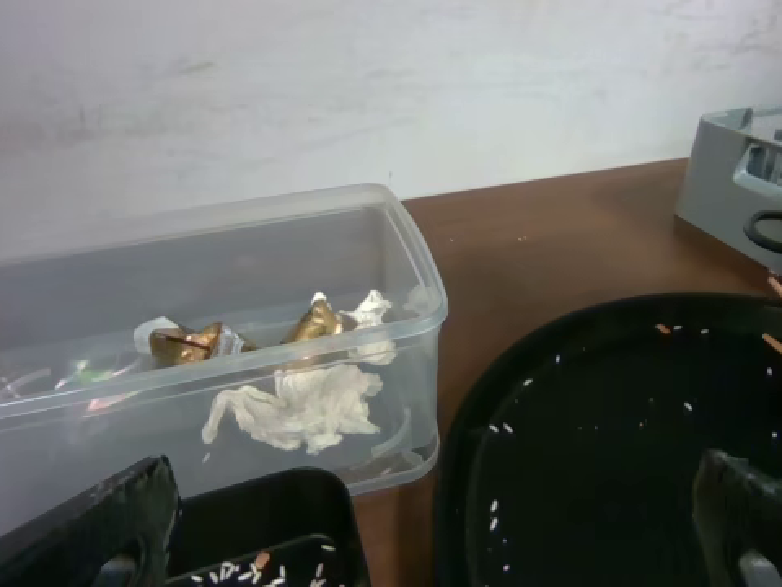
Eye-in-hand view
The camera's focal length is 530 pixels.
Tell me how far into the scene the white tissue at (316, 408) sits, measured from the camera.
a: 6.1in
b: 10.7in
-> b
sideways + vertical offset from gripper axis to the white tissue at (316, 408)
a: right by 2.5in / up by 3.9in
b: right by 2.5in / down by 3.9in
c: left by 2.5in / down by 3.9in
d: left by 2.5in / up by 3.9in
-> c
